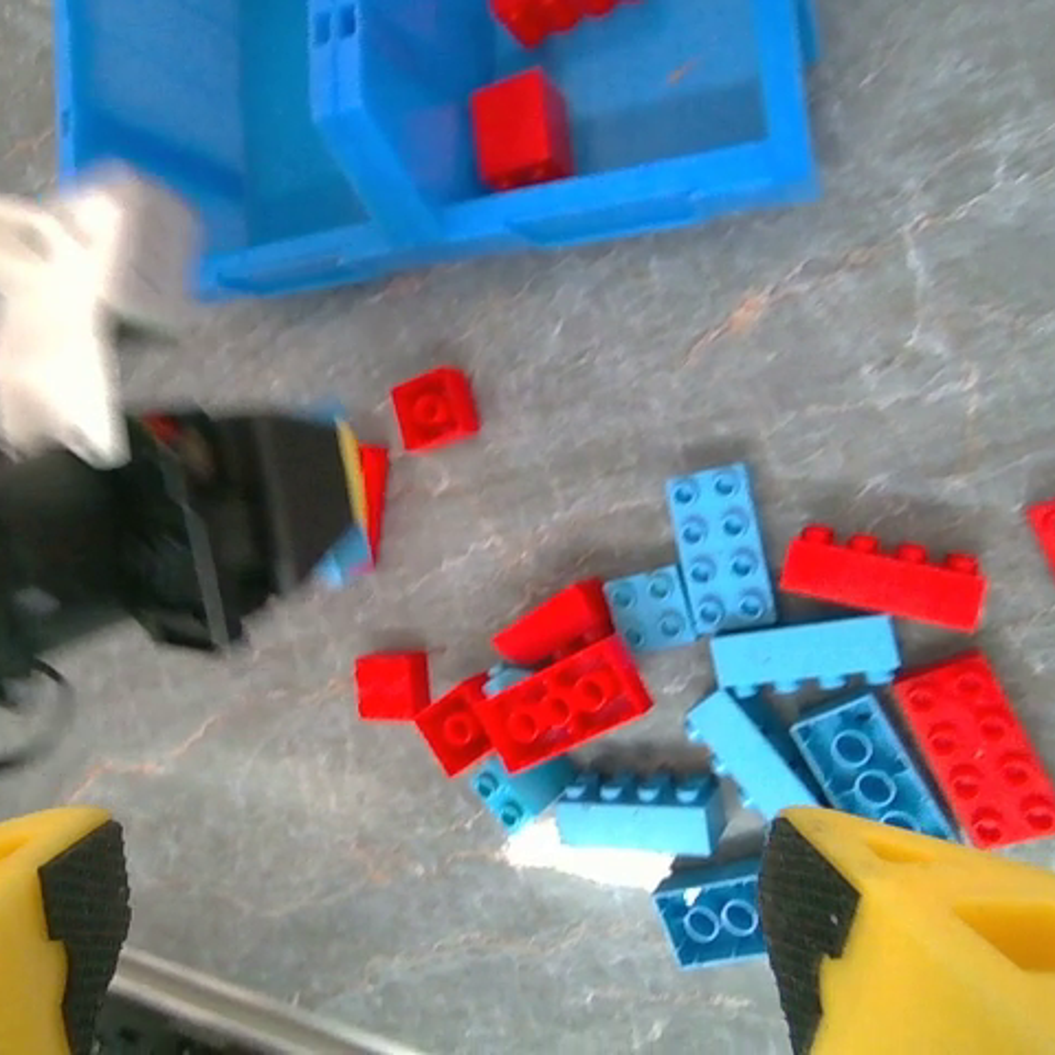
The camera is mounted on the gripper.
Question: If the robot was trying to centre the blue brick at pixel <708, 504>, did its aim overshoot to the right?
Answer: No

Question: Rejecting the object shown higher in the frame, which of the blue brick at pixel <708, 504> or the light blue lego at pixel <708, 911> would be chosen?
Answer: The light blue lego

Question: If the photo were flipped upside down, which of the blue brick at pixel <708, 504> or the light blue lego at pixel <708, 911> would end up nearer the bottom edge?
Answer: The blue brick

